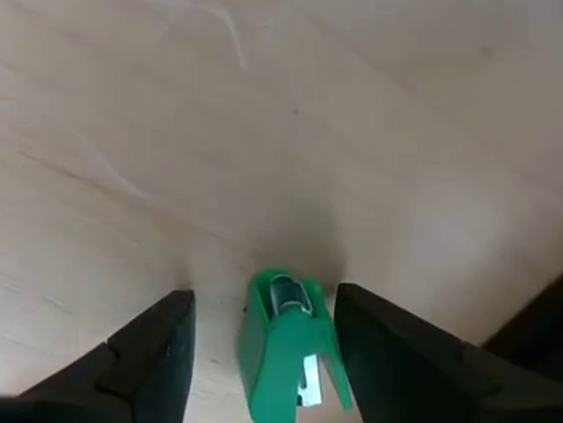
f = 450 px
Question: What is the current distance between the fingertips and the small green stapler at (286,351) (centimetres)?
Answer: approx 2 cm

